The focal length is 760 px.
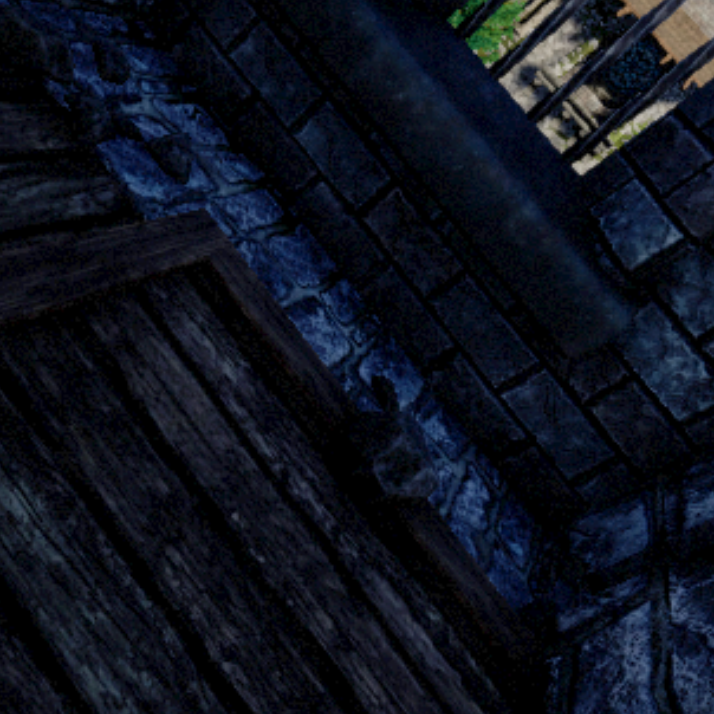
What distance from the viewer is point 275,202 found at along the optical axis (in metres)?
3.18

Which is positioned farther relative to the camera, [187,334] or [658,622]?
[658,622]

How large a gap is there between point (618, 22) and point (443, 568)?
32.7 metres

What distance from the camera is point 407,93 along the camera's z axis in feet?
9.13

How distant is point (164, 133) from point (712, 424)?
227 cm

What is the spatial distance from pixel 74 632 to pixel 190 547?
36cm

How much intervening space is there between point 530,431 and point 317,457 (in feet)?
4.24

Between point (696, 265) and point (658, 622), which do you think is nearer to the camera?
point (658, 622)

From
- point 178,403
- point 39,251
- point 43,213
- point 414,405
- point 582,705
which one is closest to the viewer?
point 39,251

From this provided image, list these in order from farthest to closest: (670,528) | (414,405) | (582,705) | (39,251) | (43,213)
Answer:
(414,405) > (670,528) > (582,705) > (43,213) > (39,251)

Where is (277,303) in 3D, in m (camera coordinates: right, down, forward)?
(-0.27, -0.18, 2.47)

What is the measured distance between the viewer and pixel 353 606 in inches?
76.9

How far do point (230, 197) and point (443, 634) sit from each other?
5.54 feet

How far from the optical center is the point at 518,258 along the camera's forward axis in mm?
2841

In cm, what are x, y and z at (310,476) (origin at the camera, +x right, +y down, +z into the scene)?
(-14, 32, 212)

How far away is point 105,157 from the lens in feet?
7.66

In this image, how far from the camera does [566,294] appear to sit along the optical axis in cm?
283

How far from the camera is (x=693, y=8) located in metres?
29.5

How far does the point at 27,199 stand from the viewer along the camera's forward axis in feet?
6.38

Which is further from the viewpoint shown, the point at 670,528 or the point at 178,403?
the point at 670,528

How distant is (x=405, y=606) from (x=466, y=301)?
1.39 meters

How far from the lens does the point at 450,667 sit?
214 centimetres

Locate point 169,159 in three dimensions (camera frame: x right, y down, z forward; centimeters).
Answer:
(-67, -70, 256)
